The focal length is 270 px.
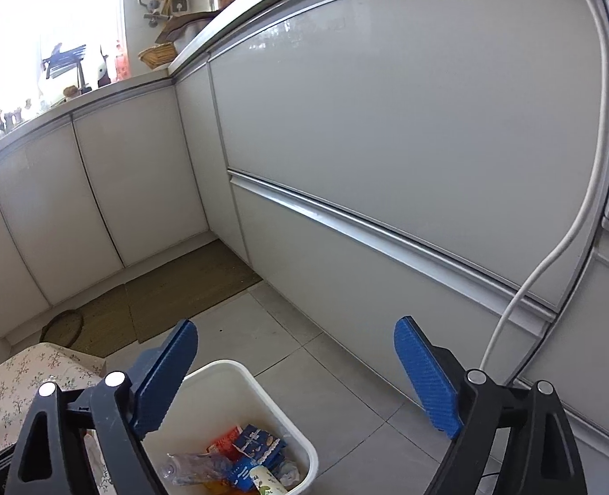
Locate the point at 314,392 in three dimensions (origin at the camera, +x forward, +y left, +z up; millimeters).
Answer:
(567, -25, -334)

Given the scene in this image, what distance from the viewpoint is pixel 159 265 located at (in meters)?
1.05

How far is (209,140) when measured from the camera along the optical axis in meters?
0.71

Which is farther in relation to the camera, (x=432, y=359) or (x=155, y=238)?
(x=155, y=238)

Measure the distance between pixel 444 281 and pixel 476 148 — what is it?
157 mm

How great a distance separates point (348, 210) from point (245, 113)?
302 mm

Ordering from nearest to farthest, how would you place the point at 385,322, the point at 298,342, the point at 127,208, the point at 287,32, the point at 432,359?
the point at 432,359 → the point at 287,32 → the point at 385,322 → the point at 298,342 → the point at 127,208

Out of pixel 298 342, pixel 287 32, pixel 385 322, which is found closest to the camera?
pixel 287 32

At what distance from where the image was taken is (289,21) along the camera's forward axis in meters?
0.29

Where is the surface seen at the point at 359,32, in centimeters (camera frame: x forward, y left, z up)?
(22.8, -6.2, 23.6)

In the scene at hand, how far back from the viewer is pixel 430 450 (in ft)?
1.31

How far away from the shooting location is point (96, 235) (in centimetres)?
81.5

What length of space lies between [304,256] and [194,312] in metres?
0.50

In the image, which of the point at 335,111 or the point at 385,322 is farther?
the point at 385,322

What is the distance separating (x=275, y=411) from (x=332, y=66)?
0.43 meters

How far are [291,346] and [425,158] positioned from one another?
588 mm

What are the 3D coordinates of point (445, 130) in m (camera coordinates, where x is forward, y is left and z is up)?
(0.216, -0.134, 0.110)

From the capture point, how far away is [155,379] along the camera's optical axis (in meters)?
0.07

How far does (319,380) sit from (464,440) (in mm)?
617

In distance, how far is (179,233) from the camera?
1049mm

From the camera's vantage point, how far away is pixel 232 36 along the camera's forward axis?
16.06 inches

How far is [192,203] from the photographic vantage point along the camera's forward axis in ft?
3.40

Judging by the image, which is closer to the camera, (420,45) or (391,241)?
(420,45)
